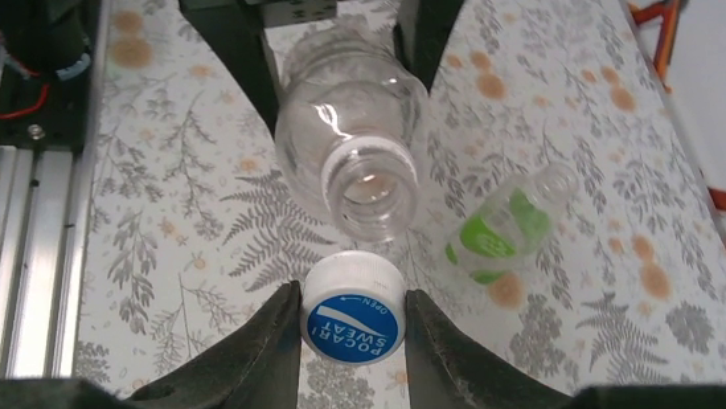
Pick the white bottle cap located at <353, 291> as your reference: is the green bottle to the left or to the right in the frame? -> right
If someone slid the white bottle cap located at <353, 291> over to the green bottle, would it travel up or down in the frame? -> up
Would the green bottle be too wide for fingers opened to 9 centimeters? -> nope
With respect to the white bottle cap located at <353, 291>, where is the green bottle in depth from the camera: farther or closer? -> farther
